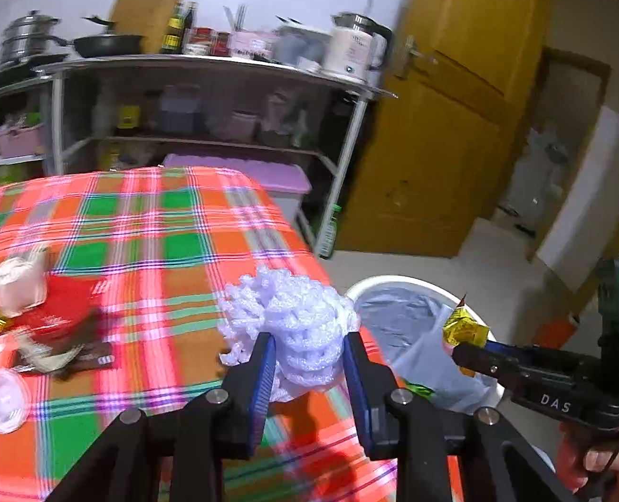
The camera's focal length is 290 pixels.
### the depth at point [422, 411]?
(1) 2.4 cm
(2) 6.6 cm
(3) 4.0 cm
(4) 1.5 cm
2

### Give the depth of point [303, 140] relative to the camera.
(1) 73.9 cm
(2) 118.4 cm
2

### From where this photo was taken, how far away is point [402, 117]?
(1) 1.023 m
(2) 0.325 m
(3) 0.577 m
1

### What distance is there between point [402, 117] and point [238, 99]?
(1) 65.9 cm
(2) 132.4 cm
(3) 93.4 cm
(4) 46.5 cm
1

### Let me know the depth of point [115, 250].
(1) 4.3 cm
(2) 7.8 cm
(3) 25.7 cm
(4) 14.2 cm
3

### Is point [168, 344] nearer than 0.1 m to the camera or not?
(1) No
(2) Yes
1

